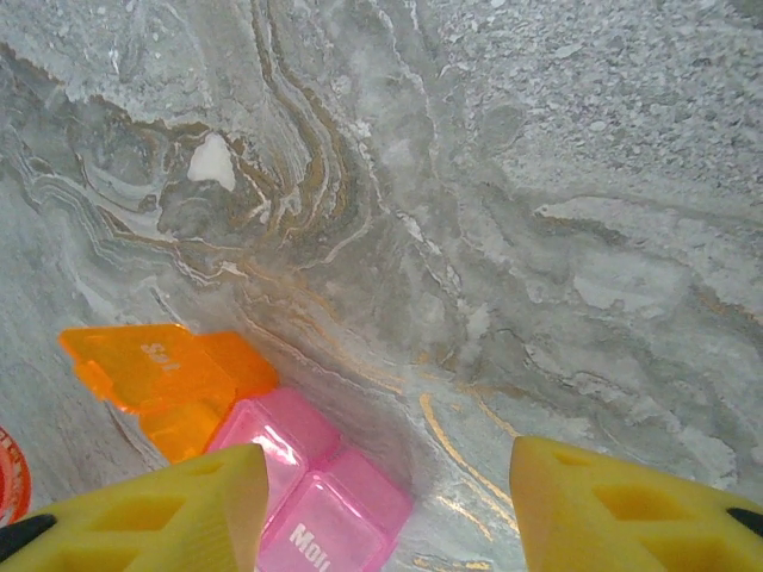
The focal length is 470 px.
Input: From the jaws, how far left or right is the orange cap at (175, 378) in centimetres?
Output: left 5.2 cm
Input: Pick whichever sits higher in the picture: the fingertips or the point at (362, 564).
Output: the fingertips
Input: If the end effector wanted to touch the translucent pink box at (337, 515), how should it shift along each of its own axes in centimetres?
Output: left 1.3 cm; down 3.4 cm; forward 1.5 cm
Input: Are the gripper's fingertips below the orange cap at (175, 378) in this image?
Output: yes
